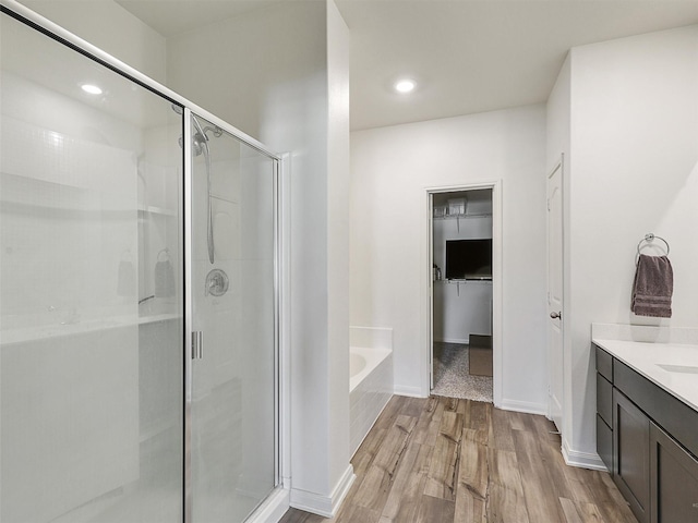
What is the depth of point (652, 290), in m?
2.098
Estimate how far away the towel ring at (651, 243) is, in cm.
218.2
